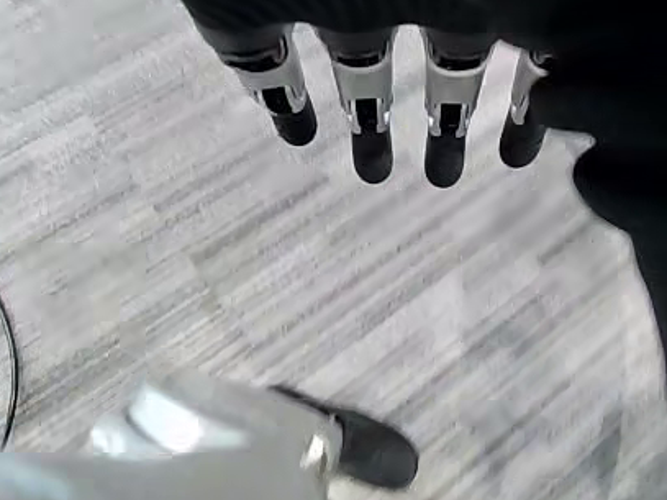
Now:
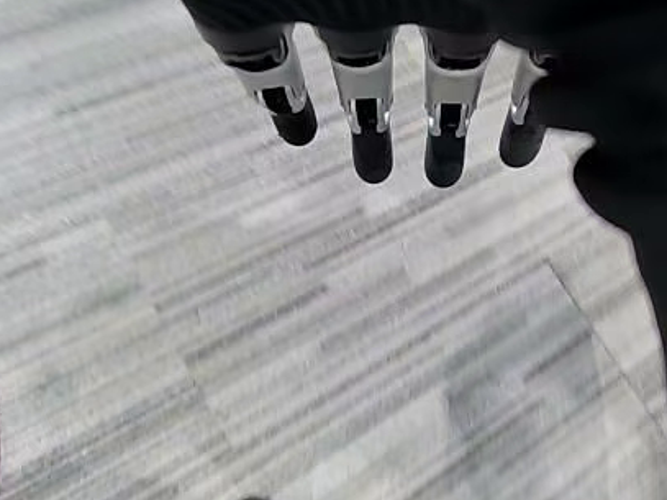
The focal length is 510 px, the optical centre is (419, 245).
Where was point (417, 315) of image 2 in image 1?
[425, 205]
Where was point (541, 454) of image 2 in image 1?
[558, 336]
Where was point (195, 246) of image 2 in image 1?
[188, 145]
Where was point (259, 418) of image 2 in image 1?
[274, 314]
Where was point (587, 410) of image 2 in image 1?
[603, 291]
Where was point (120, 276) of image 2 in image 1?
[114, 180]
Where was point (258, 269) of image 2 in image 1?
[256, 166]
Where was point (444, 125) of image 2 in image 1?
on the gripper
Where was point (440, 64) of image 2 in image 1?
on the gripper
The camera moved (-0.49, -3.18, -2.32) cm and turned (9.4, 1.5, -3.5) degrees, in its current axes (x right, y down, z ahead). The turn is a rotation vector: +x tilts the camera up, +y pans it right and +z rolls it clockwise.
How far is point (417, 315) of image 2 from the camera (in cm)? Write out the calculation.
In image 1: (425, 205)
Lens distortion: small
Without the rotation = (425, 205) rotated by (-9.4, -1.5, 3.5) degrees = (411, 289)
Parallax in y = 289 − 315 = -26 px
Pixels from centre = 289 − 245 = 44 px
Depth = (focal length × move down − pixels from centre × move ahead) / parallax = (510 × (-3.18) − 44 × (-2.32)) / (-26) = (-1621.8 − (-102.08)) / (-26) = -1519.72 / (-26) = 58.5 cm
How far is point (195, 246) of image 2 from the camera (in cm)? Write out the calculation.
In image 1: (188, 145)
Lens distortion: small
Without the rotation = (188, 145) rotated by (-9.4, -1.5, 3.5) degrees = (181, 215)
Parallax in y = 215 − 246 = -31 px
Pixels from centre = 215 − 245 = -30 px
Depth = (focal length × move down − pixels from centre × move ahead) / parallax = (510 × (-3.18) − (-30) × (-2.32)) / (-31) = (-1621.8 − 69.6) / (-31) = -1691.4 / (-31) = 54.6 cm
